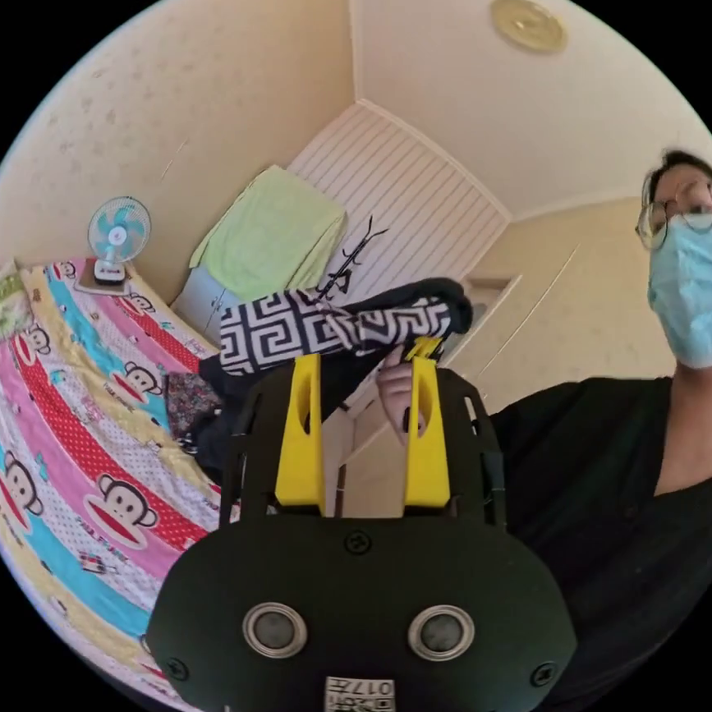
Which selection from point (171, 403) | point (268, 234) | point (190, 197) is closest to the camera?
point (171, 403)

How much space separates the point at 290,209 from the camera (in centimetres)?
159.9

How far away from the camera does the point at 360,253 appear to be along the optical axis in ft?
6.580

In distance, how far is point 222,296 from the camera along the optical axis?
1.702 m

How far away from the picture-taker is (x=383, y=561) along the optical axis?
0.041 meters

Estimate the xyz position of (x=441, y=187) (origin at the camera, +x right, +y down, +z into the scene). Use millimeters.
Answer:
(815, -1669, 1831)

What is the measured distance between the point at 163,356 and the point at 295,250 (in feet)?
4.107

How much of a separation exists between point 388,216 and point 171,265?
6.293ft

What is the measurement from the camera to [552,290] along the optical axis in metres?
1.071

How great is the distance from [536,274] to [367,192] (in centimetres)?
160.9

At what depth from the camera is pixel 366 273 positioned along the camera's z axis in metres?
2.061

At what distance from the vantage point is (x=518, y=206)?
1.672 meters

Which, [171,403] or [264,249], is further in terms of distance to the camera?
[264,249]

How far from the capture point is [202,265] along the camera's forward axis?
1617mm

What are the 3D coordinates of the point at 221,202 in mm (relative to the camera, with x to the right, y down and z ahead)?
(-1089, -1219, 1432)

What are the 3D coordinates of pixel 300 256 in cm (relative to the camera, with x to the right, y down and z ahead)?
(-43.7, -77.5, 169.8)

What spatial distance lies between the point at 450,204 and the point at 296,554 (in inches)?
101.68

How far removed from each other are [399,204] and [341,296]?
1043 mm

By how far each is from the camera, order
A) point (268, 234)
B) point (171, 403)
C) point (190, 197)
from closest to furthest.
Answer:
point (171, 403) < point (190, 197) < point (268, 234)

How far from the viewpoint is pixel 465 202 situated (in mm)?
1876

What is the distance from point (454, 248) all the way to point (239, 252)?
6.450ft

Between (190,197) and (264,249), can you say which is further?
(264,249)
